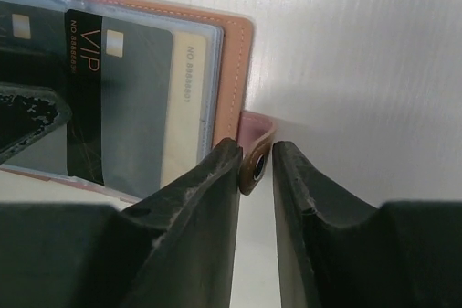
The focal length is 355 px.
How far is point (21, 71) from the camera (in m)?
0.148
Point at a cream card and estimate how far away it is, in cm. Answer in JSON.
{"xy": [187, 107], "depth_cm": 16.4}
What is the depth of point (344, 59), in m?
0.156
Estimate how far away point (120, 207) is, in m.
0.185
